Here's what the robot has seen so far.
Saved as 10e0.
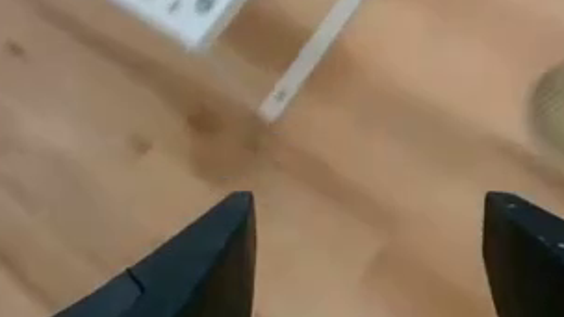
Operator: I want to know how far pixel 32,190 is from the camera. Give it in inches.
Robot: About 18 inches
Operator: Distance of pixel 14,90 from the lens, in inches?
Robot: About 19 inches
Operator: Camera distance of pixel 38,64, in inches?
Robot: About 19 inches
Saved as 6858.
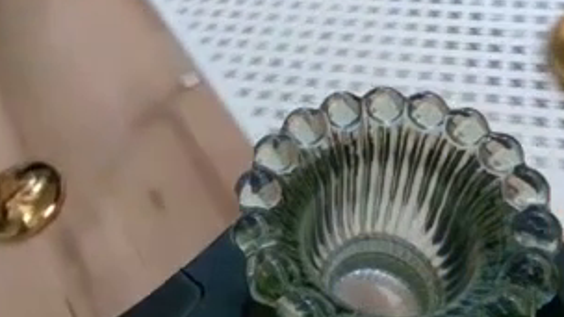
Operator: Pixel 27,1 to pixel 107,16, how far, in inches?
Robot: About 4 inches
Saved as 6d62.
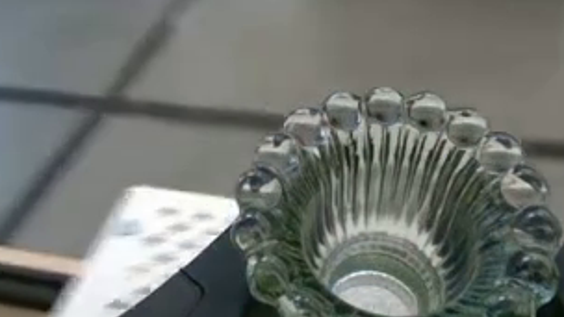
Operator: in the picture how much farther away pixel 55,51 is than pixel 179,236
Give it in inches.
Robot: About 78 inches
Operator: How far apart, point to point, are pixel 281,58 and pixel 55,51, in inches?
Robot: About 34 inches
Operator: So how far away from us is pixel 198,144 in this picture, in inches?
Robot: About 71 inches
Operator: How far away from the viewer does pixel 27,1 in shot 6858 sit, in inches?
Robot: About 24 inches
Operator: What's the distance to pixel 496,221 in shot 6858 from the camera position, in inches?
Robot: About 3 inches
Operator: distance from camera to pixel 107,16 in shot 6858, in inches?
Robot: About 23 inches
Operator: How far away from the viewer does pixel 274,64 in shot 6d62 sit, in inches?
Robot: About 81 inches
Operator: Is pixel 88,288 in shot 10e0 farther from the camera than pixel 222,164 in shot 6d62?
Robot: No
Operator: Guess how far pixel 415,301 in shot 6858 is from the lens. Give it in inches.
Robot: About 4 inches
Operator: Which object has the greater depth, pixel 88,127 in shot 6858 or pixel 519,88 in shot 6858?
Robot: Pixel 88,127 in shot 6858
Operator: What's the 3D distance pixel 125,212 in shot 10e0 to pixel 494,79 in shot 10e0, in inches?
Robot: About 10 inches
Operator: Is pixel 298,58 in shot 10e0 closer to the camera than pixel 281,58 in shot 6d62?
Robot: Yes
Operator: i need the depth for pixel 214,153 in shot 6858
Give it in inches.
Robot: About 18 inches
